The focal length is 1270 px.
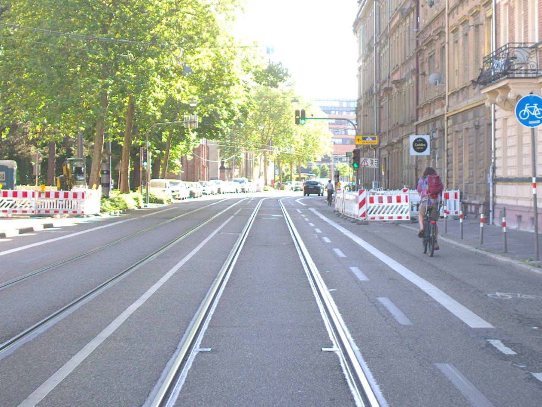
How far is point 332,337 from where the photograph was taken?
12751 millimetres

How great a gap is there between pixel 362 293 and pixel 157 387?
800 cm

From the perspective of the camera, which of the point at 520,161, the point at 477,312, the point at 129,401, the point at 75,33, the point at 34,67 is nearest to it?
the point at 129,401

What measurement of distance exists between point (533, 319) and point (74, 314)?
523 cm

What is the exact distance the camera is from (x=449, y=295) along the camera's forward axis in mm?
17317

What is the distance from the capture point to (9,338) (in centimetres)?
1228

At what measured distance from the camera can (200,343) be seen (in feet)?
39.6

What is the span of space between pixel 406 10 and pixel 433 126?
1702cm

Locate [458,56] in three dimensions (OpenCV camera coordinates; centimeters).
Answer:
(777, -603, 5263)

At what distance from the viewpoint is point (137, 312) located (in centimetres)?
1447

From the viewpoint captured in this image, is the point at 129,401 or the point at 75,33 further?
the point at 75,33

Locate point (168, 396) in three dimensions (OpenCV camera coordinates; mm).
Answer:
(-741, 1382, 9193)

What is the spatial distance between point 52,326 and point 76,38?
36.4 metres

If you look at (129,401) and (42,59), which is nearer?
(129,401)

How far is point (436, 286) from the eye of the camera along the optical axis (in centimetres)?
1853

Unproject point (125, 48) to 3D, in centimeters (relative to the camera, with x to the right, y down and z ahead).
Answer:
(-597, -628, 5227)

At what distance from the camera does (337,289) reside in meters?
18.1

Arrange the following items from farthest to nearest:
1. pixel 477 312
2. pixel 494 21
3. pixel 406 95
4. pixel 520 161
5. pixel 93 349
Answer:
pixel 406 95
pixel 494 21
pixel 520 161
pixel 477 312
pixel 93 349

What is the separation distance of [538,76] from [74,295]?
75.5ft

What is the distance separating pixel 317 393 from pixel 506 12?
33.8 meters

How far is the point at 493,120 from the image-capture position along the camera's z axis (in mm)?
44121

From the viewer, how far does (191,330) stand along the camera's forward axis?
13199 mm

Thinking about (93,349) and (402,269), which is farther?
(402,269)
